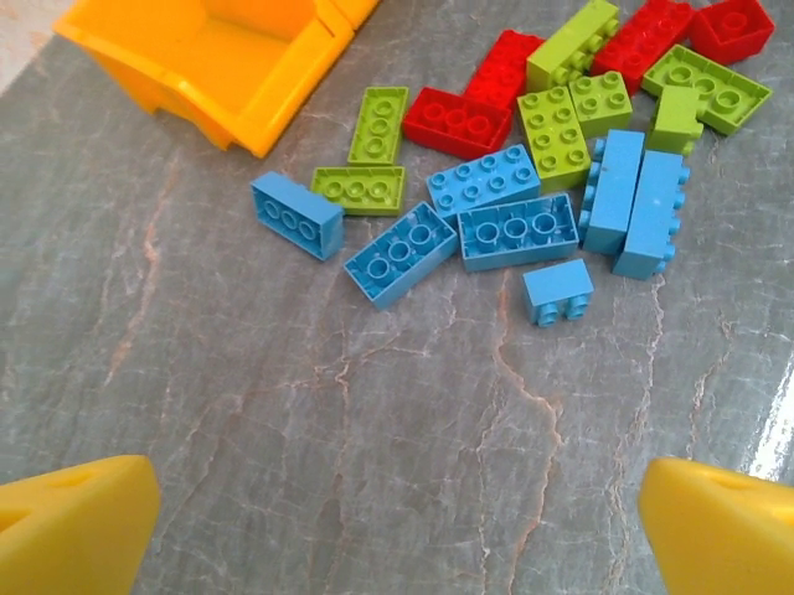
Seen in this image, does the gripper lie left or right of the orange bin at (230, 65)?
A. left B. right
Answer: B
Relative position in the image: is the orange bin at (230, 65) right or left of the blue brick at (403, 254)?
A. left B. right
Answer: A
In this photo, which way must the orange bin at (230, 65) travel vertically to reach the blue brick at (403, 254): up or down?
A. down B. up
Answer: A
